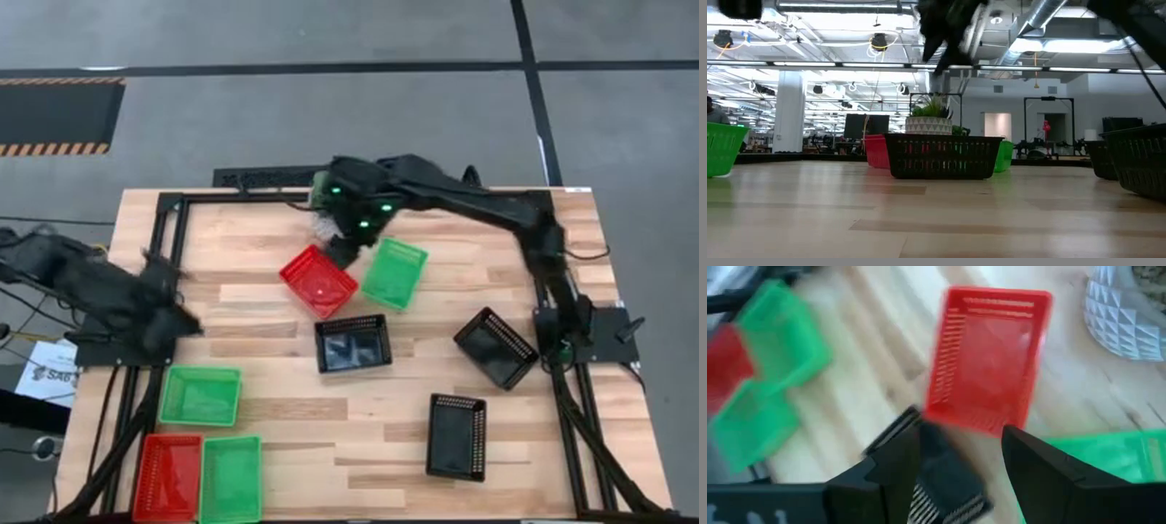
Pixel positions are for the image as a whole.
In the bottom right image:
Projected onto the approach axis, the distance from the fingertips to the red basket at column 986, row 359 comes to 8.2 inches.
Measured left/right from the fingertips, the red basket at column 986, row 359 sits 2.0 inches right.
